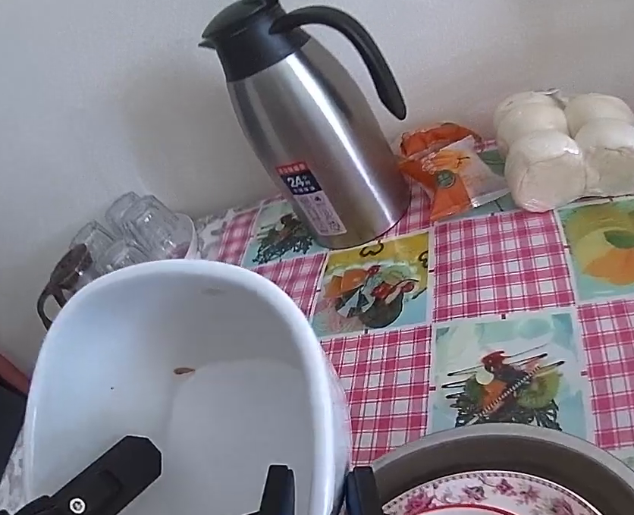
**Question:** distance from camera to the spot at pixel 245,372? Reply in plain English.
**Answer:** Roughly 16.3 centimeters from the viewpoint.

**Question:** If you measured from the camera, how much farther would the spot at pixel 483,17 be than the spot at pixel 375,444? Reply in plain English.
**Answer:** The spot at pixel 483,17 sits 12.7 centimeters further back.

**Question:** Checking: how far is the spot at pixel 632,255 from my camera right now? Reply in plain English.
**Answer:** It's roughly 32.9 centimeters from the lens.

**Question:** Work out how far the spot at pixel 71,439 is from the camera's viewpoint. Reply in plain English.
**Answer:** It's about 13.9 centimeters away.

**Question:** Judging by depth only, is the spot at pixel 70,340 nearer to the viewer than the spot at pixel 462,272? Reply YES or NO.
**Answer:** YES

